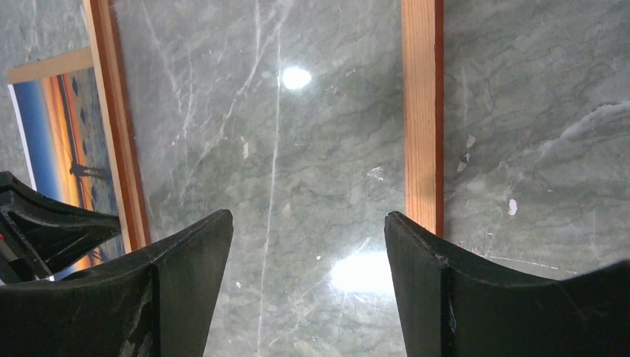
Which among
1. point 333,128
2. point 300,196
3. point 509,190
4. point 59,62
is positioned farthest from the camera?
point 59,62

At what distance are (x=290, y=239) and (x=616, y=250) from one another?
18.8 cm

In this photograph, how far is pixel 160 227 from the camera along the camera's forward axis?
345mm

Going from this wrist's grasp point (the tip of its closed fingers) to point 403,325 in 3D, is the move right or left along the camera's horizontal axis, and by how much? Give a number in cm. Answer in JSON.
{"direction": "right", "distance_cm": 3.6}

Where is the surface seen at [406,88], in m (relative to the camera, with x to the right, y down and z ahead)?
(0.047, -0.049, 0.178)

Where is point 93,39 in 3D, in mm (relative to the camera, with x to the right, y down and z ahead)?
(-230, -139, 321)

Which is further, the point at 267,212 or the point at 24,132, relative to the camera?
the point at 24,132

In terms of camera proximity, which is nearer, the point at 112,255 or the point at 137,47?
the point at 137,47

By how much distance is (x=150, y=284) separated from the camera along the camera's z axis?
0.08m

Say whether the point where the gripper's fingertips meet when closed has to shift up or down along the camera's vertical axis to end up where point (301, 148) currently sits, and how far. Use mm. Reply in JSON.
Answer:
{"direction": "up", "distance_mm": 39}

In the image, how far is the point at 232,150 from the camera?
10.37 inches

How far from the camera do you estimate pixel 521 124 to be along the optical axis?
0.503 feet

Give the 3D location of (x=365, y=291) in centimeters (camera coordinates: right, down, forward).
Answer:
(3.0, 7.7, 21.8)

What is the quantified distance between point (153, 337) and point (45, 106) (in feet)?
1.72

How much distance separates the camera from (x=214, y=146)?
0.901ft

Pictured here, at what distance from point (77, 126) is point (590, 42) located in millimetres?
503

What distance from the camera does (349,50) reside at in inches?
7.63

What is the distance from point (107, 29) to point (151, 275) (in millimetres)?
344

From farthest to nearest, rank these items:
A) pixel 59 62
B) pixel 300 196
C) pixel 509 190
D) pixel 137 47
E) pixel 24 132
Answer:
pixel 24 132 > pixel 59 62 > pixel 137 47 > pixel 300 196 > pixel 509 190

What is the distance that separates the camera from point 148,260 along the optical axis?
85 millimetres

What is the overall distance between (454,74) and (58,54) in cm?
47.6

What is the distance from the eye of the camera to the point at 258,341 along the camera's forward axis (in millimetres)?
289

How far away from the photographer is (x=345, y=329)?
9.18 inches

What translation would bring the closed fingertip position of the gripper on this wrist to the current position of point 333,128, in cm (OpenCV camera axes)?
(1.4, -5.0, 5.9)

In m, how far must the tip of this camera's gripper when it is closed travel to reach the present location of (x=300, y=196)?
0.09

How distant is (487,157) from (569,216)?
4.5 centimetres

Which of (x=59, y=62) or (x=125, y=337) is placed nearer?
(x=125, y=337)
